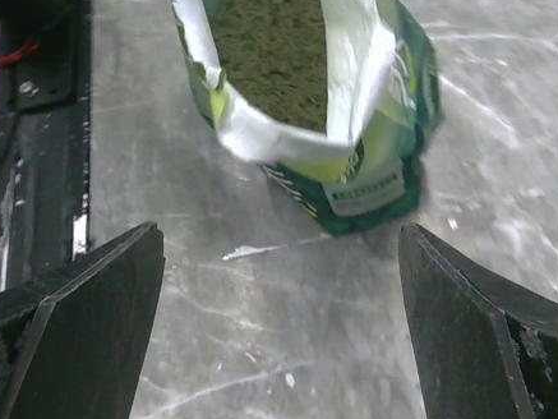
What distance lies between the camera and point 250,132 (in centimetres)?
13.4

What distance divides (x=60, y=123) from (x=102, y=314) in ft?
1.161

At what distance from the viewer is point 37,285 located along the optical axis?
0.099m

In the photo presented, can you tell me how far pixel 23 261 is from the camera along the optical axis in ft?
1.246

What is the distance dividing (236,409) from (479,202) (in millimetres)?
202

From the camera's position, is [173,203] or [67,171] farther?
[67,171]

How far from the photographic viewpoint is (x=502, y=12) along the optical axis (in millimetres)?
365

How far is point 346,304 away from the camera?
0.322m

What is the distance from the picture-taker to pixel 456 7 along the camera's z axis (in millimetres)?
375

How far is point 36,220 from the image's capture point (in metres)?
0.389

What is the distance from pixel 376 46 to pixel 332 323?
0.215m

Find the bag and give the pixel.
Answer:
(377, 114)

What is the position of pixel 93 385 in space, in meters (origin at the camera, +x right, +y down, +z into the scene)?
(-0.037, 0.035, 0.104)

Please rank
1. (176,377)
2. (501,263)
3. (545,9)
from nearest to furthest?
(501,263) < (176,377) < (545,9)

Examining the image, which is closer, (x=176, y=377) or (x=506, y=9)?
(x=176, y=377)

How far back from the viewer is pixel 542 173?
0.321 metres

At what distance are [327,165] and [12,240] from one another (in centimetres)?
32.5

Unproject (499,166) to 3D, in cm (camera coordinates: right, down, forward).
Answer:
(14.8, -2.9, 32.9)
